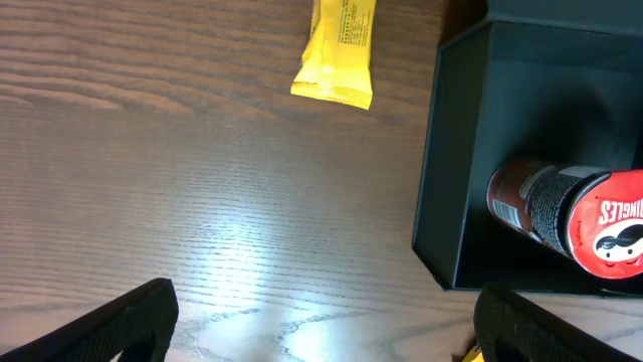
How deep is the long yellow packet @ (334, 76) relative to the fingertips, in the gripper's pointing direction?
Something like 19.4 cm.
